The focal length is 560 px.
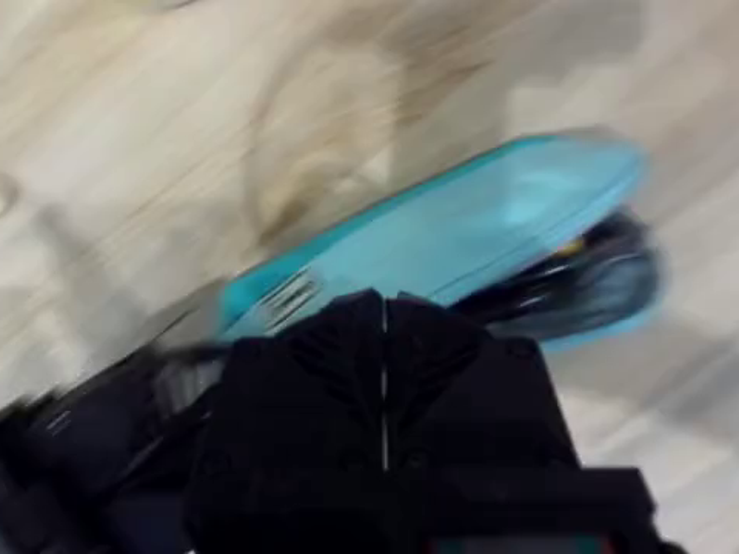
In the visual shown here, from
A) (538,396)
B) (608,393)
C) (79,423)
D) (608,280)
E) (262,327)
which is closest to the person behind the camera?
(538,396)

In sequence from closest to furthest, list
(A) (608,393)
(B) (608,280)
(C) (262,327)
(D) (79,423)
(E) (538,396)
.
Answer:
(E) (538,396) < (D) (79,423) < (B) (608,280) < (C) (262,327) < (A) (608,393)

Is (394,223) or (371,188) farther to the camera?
(371,188)

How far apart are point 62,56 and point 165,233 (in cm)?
11.5

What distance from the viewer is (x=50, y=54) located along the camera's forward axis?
1.061 ft

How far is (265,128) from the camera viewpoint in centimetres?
32.4

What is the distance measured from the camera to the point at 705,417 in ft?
1.134

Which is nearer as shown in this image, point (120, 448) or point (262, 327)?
point (120, 448)

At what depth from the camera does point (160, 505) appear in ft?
0.816

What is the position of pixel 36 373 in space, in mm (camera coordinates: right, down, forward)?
(-211, 61, 361)

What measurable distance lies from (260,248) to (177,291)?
59 mm

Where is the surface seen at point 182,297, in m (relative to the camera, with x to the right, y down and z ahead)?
(-0.114, 0.013, 0.347)

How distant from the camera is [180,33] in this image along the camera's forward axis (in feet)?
1.038

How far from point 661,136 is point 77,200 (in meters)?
0.341

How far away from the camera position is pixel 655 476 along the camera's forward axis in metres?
0.355

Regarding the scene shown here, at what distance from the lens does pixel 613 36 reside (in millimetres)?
303

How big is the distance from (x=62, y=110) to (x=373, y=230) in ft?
0.653

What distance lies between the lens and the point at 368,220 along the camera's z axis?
0.297 m

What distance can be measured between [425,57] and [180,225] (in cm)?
17.2

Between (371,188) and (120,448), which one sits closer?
(120,448)

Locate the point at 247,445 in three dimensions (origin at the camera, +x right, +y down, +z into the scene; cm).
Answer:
(-2.4, 3.4, 11.3)

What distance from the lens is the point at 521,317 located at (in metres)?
0.296

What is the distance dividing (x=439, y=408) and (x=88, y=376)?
0.307m
